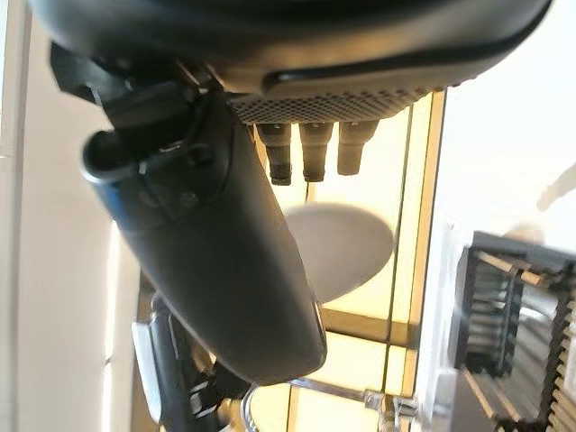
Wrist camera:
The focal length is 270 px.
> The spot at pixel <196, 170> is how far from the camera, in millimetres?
The spot at pixel <196, 170> sits about 54 mm away.
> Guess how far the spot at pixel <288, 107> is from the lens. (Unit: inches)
Roughly 2.9 in from the viewpoint.
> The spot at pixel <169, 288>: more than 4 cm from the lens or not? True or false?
True.
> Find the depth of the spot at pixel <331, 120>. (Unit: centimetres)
Its depth is about 9.0 cm.
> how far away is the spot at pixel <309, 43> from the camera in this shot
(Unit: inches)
It's roughly 1.8 in from the lens.
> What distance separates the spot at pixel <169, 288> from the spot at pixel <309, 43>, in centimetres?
Best guess: 6.1 cm.
